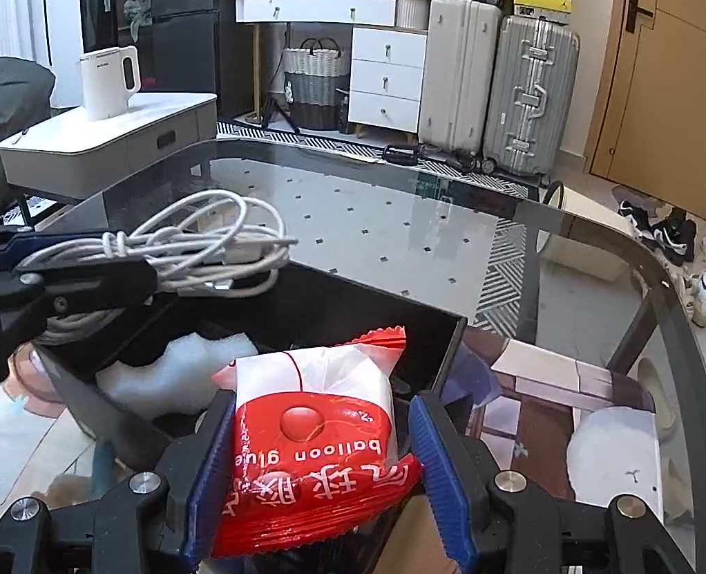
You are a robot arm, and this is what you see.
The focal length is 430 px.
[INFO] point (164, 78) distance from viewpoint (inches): 83
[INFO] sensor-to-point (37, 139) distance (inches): 38
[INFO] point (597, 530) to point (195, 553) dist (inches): 3
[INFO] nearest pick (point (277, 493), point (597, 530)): point (597, 530)
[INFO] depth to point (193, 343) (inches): 8
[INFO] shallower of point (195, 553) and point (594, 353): point (195, 553)
